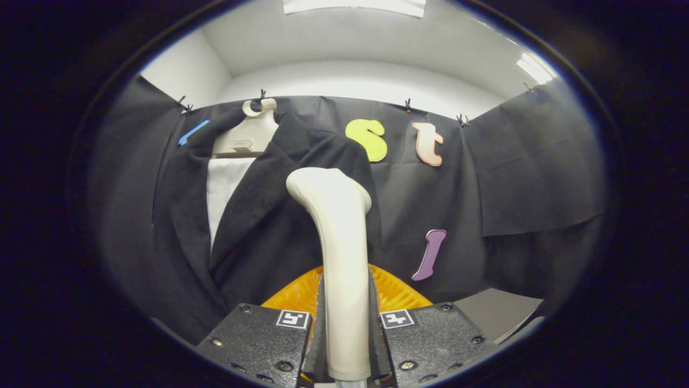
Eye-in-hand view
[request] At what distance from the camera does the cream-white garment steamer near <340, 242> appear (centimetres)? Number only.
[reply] 12
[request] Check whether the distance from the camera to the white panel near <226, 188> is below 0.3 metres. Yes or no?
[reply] yes
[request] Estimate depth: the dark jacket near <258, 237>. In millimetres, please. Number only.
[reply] 172
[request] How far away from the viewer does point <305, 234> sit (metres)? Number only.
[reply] 0.19
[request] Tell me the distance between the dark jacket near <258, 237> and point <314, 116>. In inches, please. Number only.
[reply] 30
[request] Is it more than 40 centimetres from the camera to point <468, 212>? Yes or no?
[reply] yes
